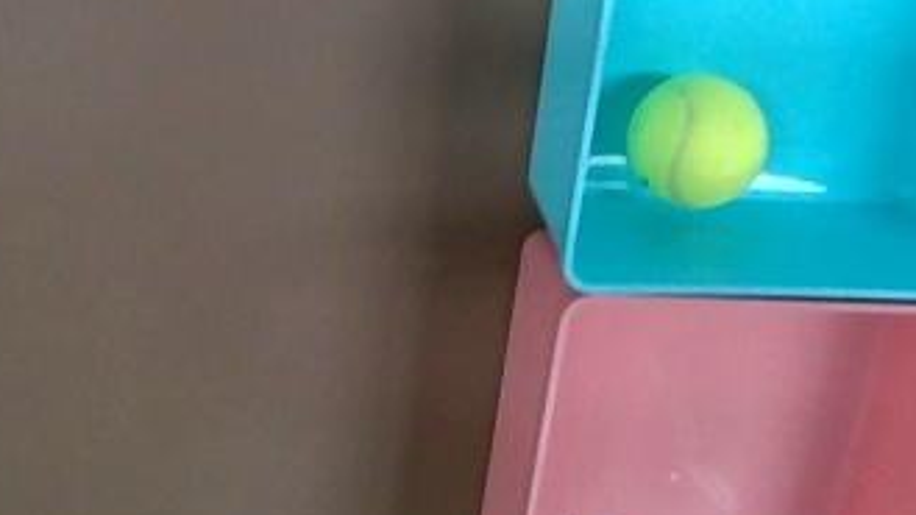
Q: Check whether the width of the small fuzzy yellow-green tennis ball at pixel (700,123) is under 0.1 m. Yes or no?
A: yes
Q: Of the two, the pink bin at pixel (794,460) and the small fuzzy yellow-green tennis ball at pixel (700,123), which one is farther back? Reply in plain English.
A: Between the pink bin at pixel (794,460) and the small fuzzy yellow-green tennis ball at pixel (700,123), the more distant from the lens is the pink bin.
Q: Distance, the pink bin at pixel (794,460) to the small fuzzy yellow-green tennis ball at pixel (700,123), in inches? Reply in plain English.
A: In the real scene, the pink bin at pixel (794,460) and the small fuzzy yellow-green tennis ball at pixel (700,123) are separated by 10.3 in, point to point.
